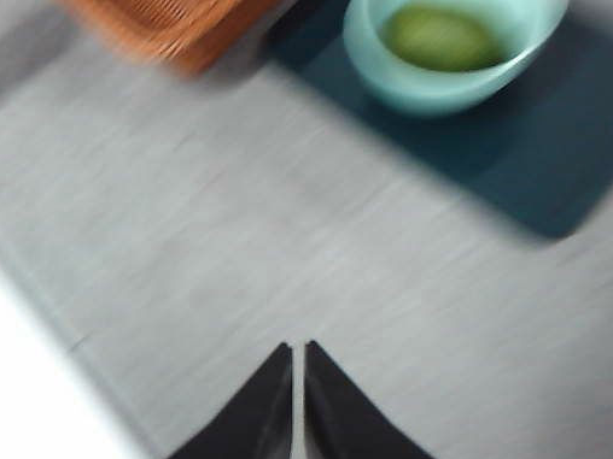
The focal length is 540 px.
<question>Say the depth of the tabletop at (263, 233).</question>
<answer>Roughly 0.368 meters</answer>
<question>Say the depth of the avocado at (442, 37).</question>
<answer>Roughly 0.341 meters</answer>
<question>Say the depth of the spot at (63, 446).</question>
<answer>Roughly 0.329 meters</answer>
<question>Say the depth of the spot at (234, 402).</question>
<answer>Roughly 0.093 meters</answer>
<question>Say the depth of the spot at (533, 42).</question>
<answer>Roughly 0.326 meters</answer>
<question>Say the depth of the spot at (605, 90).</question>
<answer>Roughly 0.364 meters</answer>
